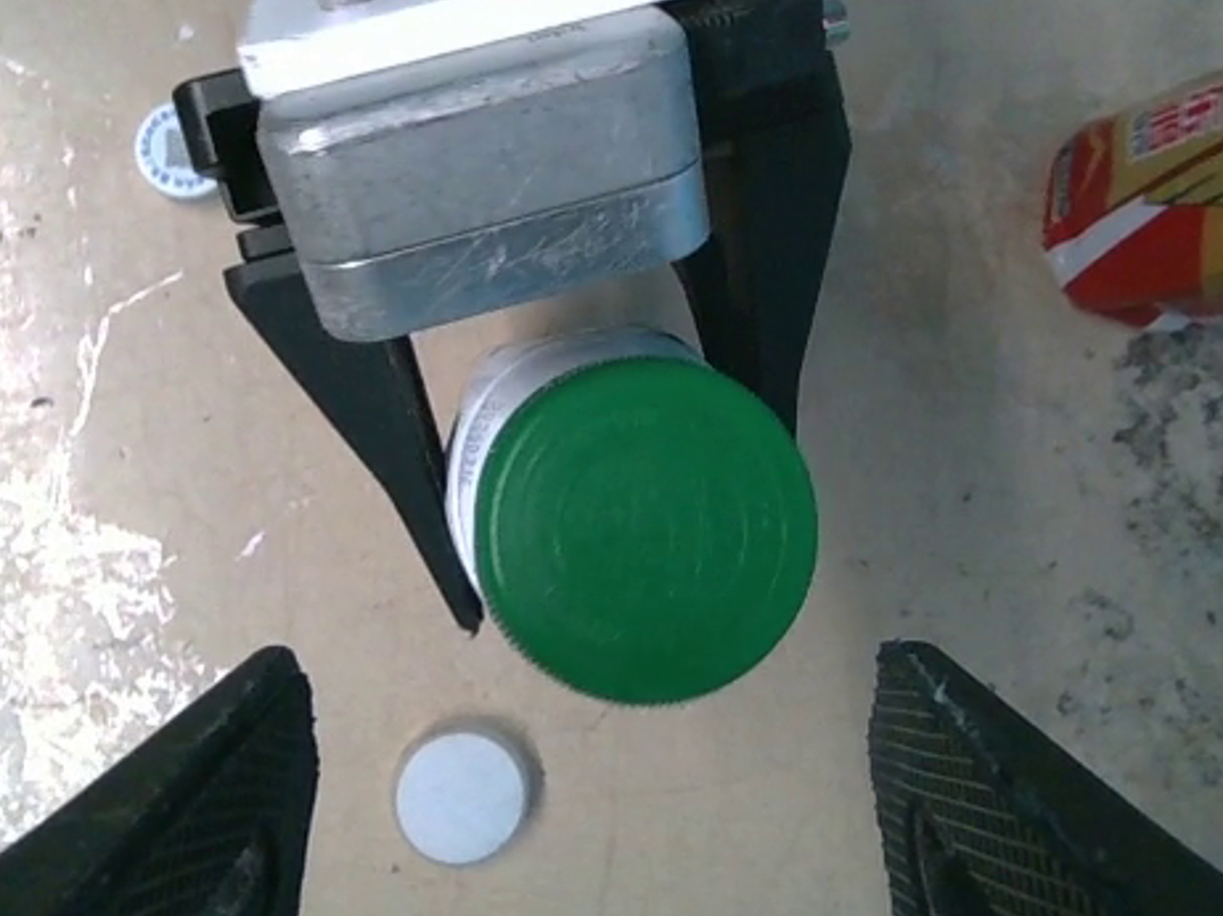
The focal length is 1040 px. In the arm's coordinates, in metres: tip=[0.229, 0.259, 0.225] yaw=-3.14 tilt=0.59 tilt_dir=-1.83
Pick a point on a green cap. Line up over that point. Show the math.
Green cap: pixel (641, 517)
Spot straight below the gripper: (570, 660)
Error right in the image ~ 0.008 m
Error up in the image ~ 0.015 m
Image right, in the arm's axes = (cos(yaw), sin(yaw)) = (cos(-3.14), sin(-3.14)) = (-1.000, -0.002)
Image up, in the arm's axes = (-sin(yaw), cos(yaw)) = (0.002, -1.000)
Move = error right * image right + error up * image up = 0.008 * (-1.000, -0.002) + 0.015 * (0.002, -1.000) = (-0.008, -0.015) m
Target = tip + move = (0.229, 0.259) + (-0.008, -0.015) = (0.221, 0.244) m
Distance to move = sqrt((-0.008)**2 + (-0.015)**2) = 0.017 m
Lined up before moving (within 0.02 m)? 0.017 < 0.02, so yes
